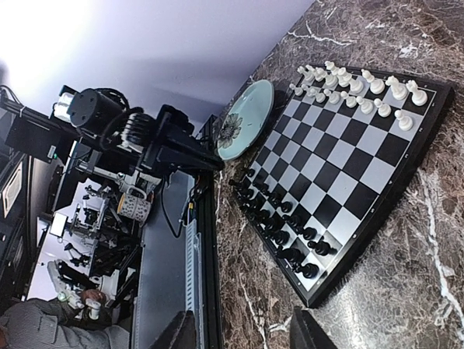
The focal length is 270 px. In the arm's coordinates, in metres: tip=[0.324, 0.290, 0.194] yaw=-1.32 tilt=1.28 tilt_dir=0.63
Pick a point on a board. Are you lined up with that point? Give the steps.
Board: at (343, 163)
Going straight down, the gripper lands at: (404, 324)
Offset right in the image ~ -0.015 m
Offset up in the image ~ 0.188 m
Image right, in the arm's axes = (cos(yaw), sin(yaw)) = (cos(-1.32), sin(-1.32)) = (0.248, -0.969)
Image up, in the arm's axes = (-sin(yaw), cos(yaw)) = (0.969, 0.248)
Move = offset right * image right + offset up * image up = -0.015 * (0.248, -0.969) + 0.188 * (0.969, 0.248) = (0.178, 0.061) m
Goal = tip + move = (0.324, 0.290) + (0.178, 0.061) = (0.502, 0.351) m
Length of the move = sqrt(0.178**2 + 0.061**2) = 0.188 m
Lined up (within 0.02 m)? 0.188 >= 0.02, so no
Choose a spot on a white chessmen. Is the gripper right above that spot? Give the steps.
White chessmen: at (420, 97)
Going straight down, the gripper lands at: (404, 324)
Offset right in the image ~ 0.104 m
Offset up in the image ~ 0.192 m
Image right, in the arm's axes = (cos(yaw), sin(yaw)) = (cos(-1.32), sin(-1.32)) = (0.248, -0.969)
Image up, in the arm's axes = (-sin(yaw), cos(yaw)) = (0.969, 0.248)
Move = offset right * image right + offset up * image up = 0.104 * (0.248, -0.969) + 0.192 * (0.969, 0.248) = (0.212, -0.053) m
Goal = tip + move = (0.324, 0.290) + (0.212, -0.053) = (0.536, 0.237) m
Length of the move = sqrt(0.212**2 + (-0.053)**2) = 0.219 m
Lined up (within 0.02 m)? 0.219 >= 0.02, so no
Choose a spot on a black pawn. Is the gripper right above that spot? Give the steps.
Black pawn: at (309, 270)
Going straight down, the gripper lands at: (404, 324)
Offset right in the image ~ -0.084 m
Offset up in the image ~ 0.078 m
Image right, in the arm's axes = (cos(yaw), sin(yaw)) = (cos(-1.32), sin(-1.32)) = (0.248, -0.969)
Image up, in the arm's axes = (-sin(yaw), cos(yaw)) = (0.969, 0.248)
Move = offset right * image right + offset up * image up = -0.084 * (0.248, -0.969) + 0.078 * (0.969, 0.248) = (0.055, 0.101) m
Goal = tip + move = (0.324, 0.290) + (0.055, 0.101) = (0.379, 0.391) m
Length of the move = sqrt(0.055**2 + 0.101**2) = 0.115 m
Lined up (within 0.02 m)? 0.115 >= 0.02, so no
